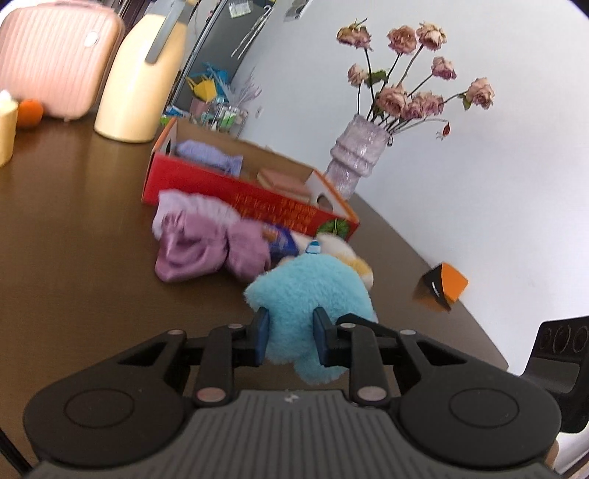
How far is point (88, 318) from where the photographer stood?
0.17m

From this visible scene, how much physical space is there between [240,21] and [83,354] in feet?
10.65

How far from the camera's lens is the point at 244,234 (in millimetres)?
285

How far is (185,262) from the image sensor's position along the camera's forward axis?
0.24 meters

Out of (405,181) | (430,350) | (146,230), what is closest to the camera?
(430,350)

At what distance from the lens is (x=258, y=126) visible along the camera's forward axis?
6.052 ft

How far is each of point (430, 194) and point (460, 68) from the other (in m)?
0.48

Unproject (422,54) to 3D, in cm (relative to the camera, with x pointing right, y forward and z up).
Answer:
(50.4, 78.9, 74.3)

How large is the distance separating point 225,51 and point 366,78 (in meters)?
2.59

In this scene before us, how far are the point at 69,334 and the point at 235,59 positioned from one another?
10.474 feet

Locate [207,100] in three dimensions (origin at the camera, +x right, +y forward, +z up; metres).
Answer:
(-0.811, 2.256, 1.378)

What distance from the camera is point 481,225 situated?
0.62 m

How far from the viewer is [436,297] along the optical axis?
0.56 metres

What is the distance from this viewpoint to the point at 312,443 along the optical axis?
0.04 m

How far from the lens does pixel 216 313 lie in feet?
0.81

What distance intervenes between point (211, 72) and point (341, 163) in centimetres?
227.3

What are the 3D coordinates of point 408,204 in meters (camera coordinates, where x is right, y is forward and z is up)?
(0.372, 0.826, 0.133)

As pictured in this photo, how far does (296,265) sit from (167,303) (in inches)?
5.28

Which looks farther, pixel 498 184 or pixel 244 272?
pixel 498 184

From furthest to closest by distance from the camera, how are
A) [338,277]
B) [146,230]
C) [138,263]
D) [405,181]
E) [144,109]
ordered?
[405,181] → [144,109] → [146,230] → [138,263] → [338,277]

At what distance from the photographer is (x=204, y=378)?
0.06 meters

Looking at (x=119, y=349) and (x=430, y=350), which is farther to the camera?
(x=119, y=349)

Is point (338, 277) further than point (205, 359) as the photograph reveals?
Yes
